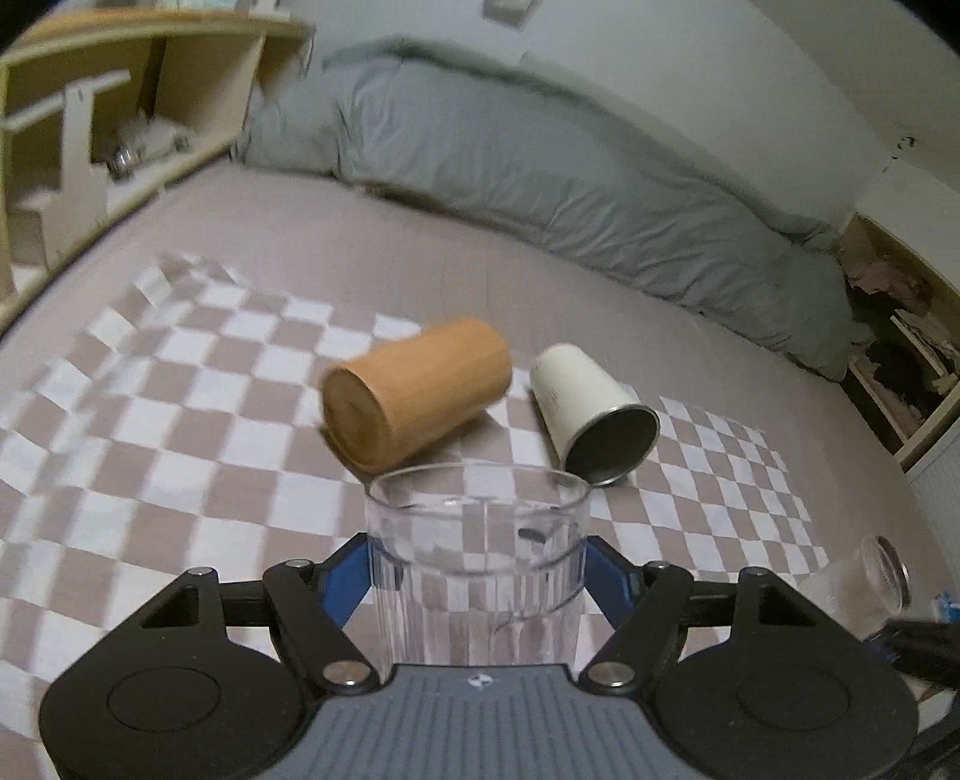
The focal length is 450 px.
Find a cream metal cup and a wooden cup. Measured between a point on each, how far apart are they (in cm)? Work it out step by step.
Cream metal cup: pixel (615, 445), depth ~ 34.6 cm
Wooden cup: pixel (401, 396), depth ~ 24.7 cm
Offset in the image plane ~ 15.4 cm
Depth offset = 34.6 - 24.7 = 9.9 cm
Total distance = sqrt(offset in the image plane**2 + depth offset**2) = sqrt(15.4**2 + 9.9**2) = 18.3 cm
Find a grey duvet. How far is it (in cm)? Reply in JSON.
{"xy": [455, 134], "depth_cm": 75.0}
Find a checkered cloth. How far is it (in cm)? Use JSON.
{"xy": [165, 448], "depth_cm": 22.5}
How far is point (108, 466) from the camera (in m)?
0.199
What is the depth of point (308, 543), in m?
0.232
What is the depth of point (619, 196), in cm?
89.6
